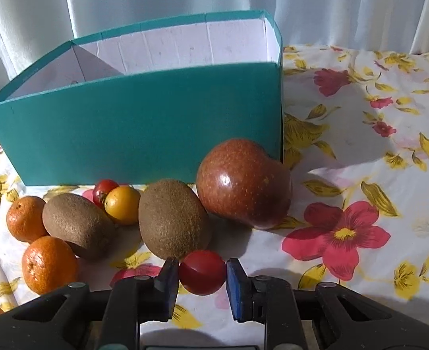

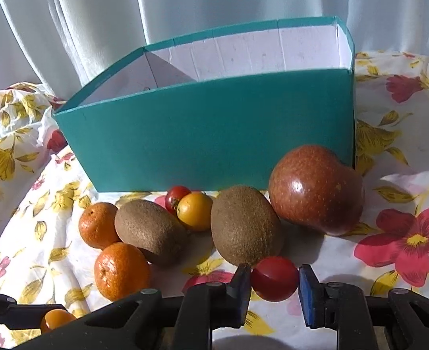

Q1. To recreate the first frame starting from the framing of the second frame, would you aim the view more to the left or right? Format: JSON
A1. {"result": "right"}

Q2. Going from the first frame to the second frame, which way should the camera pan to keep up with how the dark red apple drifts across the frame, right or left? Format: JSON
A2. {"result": "right"}

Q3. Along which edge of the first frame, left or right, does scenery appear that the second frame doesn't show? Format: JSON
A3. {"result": "right"}

